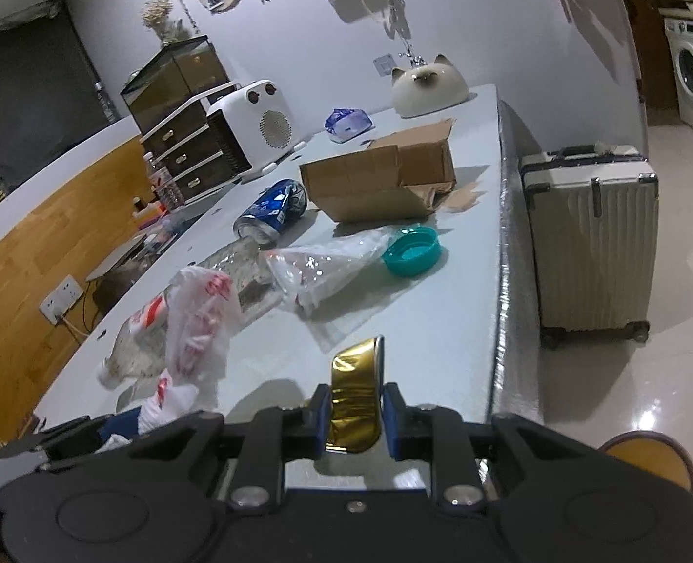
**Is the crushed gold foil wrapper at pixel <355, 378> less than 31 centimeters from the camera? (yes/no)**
yes

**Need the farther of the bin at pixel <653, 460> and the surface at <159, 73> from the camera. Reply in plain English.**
I think the surface at <159, 73>.

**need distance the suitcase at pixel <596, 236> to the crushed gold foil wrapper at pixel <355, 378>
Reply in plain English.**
They're about 83.6 centimeters apart.

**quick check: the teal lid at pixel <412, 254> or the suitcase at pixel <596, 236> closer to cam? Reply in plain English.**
The teal lid is nearer.

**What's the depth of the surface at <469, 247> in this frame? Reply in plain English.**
Estimated at 28.3 centimeters.

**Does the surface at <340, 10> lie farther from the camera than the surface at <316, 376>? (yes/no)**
yes

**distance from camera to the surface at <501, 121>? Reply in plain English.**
53.2 centimeters or so.

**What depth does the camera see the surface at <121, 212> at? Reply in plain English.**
That's 118.2 centimeters.

